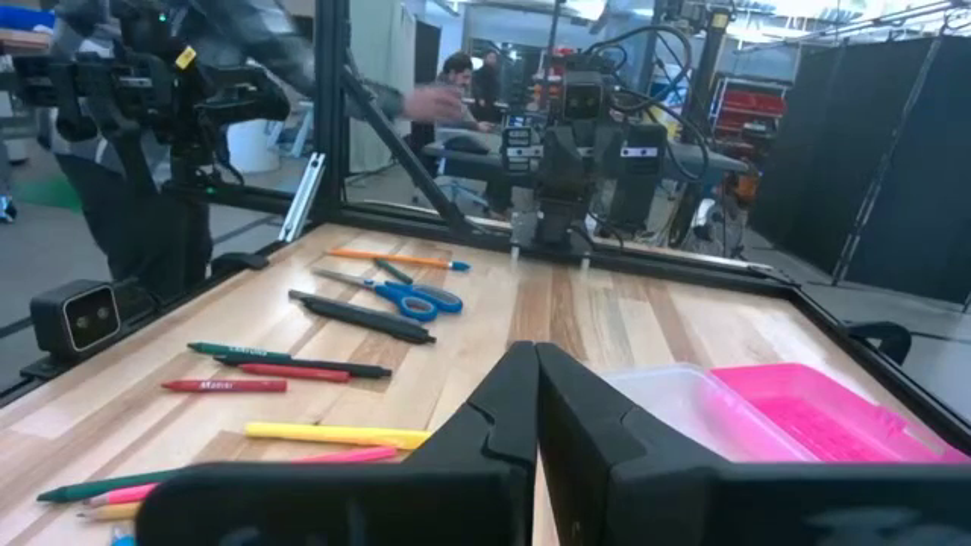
If the green pen located at (210,349) drifted to the right in the image, would it gain clearance from the blue-handled scissors located at (419,301)?
[a] yes
[b] no
-> b
With pixel x growing to the right, is the yellow marker located at (342,434)'s x-coordinate larger or smaller than the gripper's in the camera image?
[a] larger
[b] smaller
-> b
A graduated filter darkens the photo progressively toward its top edge. Which of the yellow marker located at (342,434) or the green pen located at (210,349) gets darkened more?
[a] the green pen
[b] the yellow marker
-> a
If you scatter-plot the objects' pixel coordinates on matplotlib's default y-up axes without inverting them, which of the blue-handled scissors located at (419,301) or the yellow marker located at (342,434) is plotted lower?
[a] the yellow marker
[b] the blue-handled scissors
-> b
If a scanner read the photo column by column starting from the right, which would it reach first: the green pen located at (210,349) or the blue-handled scissors located at (419,301)?
[a] the blue-handled scissors
[b] the green pen
-> a
